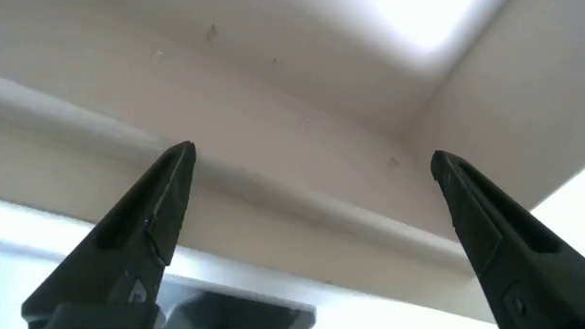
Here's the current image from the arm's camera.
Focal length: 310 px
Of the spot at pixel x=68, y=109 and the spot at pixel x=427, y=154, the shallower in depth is the spot at pixel x=68, y=109.
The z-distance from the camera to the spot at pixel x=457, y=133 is 216 mm.
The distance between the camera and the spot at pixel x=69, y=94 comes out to 119 mm.
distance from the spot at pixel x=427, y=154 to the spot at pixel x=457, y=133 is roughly 26 mm
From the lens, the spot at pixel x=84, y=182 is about 110 mm away.
